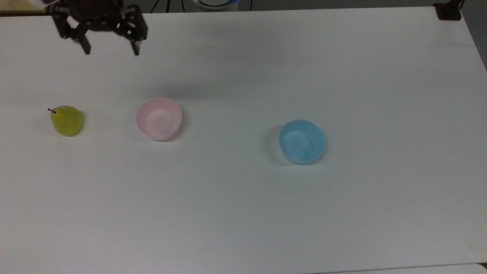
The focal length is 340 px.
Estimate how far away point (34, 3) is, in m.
0.454
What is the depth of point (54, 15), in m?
0.556
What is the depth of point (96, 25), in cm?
58.2
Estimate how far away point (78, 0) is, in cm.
50.4
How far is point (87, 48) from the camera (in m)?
0.636
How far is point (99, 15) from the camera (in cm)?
53.4
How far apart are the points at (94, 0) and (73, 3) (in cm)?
3.3
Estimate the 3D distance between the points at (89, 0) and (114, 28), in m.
0.076
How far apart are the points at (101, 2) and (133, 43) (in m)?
0.108
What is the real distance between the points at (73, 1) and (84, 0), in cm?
1.8
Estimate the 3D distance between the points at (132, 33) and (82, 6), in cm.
10.7
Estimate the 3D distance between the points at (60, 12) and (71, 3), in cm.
6.4
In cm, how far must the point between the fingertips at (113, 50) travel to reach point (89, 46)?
4.3
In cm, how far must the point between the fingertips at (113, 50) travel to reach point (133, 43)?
5.8
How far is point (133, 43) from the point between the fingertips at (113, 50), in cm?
5.8
